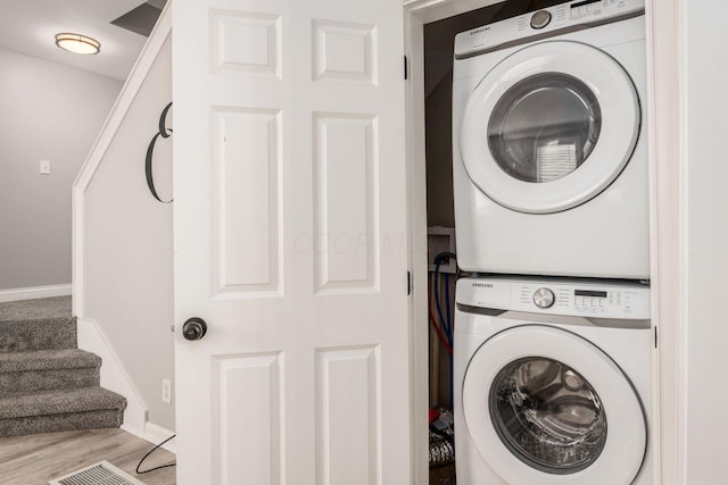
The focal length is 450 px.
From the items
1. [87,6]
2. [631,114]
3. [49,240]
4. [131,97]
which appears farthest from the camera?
[49,240]

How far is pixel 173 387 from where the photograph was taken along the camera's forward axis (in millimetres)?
2232

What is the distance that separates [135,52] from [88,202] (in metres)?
1.63

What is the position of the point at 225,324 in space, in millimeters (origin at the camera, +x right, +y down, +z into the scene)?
(-433, 257, 1415)

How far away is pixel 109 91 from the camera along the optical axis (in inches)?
166

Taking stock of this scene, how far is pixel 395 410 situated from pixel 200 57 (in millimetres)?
1305

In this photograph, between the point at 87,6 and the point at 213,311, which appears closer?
the point at 213,311

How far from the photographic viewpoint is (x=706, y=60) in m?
1.03

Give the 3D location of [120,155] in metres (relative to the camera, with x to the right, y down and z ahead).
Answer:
(-1.32, -0.47, 2.43)

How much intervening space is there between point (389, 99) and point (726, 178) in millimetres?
944

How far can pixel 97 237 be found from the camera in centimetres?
255

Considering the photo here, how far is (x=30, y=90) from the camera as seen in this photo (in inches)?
144

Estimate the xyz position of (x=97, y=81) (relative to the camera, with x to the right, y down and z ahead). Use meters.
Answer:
(-2.44, -1.47, 4.12)

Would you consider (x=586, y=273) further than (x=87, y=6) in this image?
No

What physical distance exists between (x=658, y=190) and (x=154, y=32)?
2.24m

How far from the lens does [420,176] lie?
1.64 m

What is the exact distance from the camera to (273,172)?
145cm

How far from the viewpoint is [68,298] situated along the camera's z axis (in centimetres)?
373

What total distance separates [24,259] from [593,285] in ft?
13.6

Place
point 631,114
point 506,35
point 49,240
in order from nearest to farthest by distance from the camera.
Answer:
point 631,114, point 506,35, point 49,240

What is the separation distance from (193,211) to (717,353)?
1.43 m

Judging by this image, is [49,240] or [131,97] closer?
[131,97]

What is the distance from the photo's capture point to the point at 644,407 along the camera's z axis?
50.9 inches
